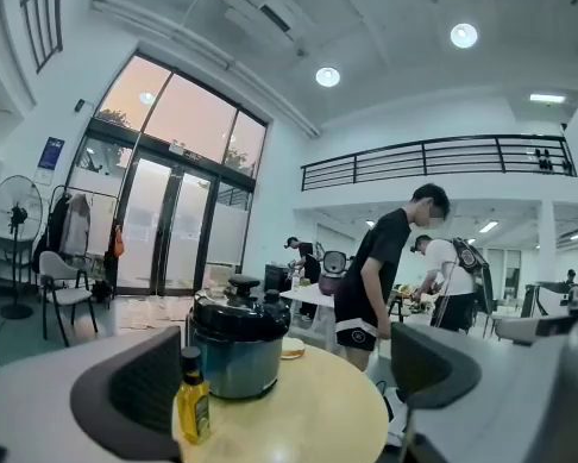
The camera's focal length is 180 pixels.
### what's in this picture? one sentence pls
A wide-angle view of a bright, high-ceilinged room with an electric cooker and a bottle of yellow liquid on a round table, and people standing at tables behind it.

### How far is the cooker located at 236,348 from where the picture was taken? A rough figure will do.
0.3 metres

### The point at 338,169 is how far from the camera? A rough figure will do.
4.2 metres

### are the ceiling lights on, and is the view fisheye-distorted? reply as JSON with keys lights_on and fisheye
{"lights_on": true, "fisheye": true}

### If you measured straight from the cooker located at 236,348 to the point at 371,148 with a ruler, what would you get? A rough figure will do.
4.5 metres

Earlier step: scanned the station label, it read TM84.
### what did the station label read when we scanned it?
It read TM84

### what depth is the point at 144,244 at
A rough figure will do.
2.5 metres

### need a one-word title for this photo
Countertop

